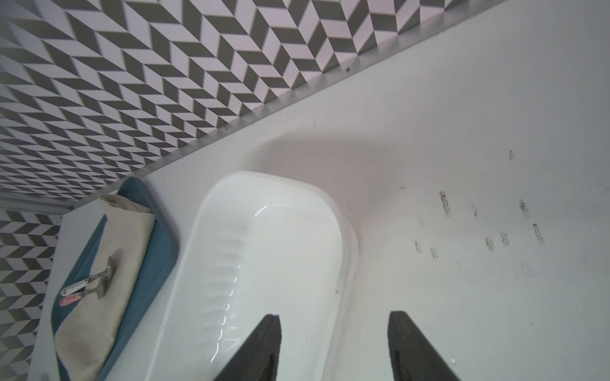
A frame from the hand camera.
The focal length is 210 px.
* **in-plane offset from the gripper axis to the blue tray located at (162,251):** left by 230 mm; down by 120 mm
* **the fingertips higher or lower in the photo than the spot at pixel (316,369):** higher
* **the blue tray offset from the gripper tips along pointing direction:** 184 mm
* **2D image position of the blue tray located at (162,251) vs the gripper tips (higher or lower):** higher
